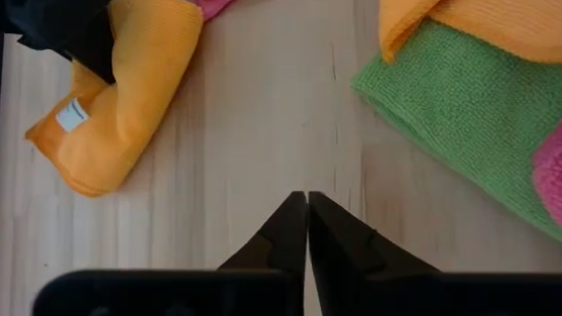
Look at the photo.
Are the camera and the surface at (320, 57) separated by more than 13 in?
no
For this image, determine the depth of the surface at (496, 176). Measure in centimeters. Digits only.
14.5
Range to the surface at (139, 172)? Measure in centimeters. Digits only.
25.9
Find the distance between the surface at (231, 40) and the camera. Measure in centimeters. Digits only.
23.3
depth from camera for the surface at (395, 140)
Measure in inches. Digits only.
7.2
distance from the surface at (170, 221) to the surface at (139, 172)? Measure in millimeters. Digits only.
50
